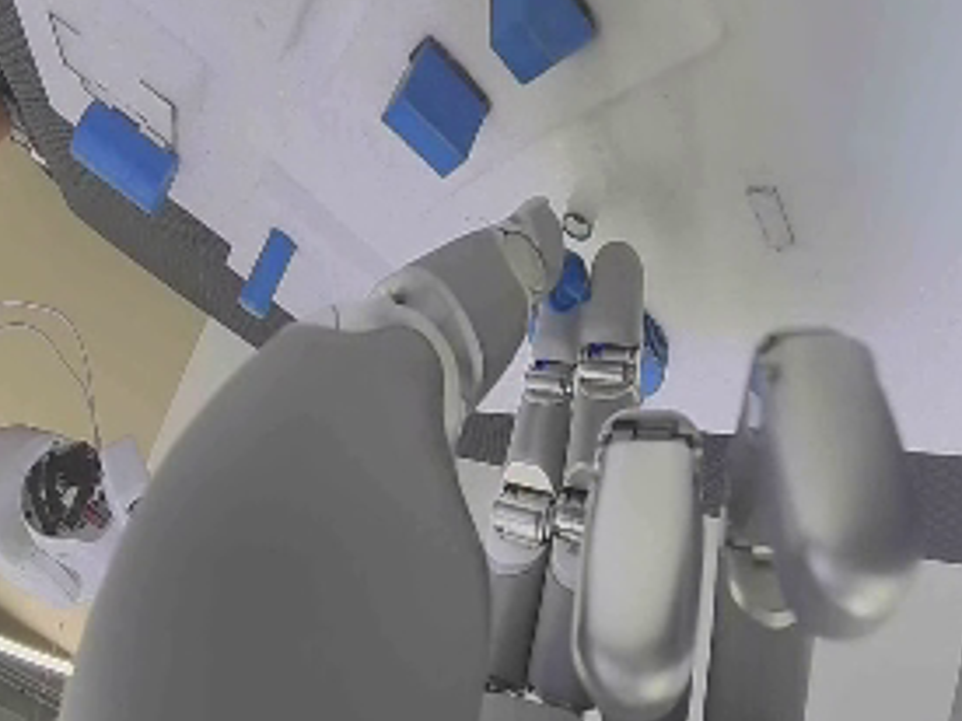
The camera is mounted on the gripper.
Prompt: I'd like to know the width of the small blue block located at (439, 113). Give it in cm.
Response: 2.1 cm.

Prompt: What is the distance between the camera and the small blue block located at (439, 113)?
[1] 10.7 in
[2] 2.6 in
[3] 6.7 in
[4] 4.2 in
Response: 4

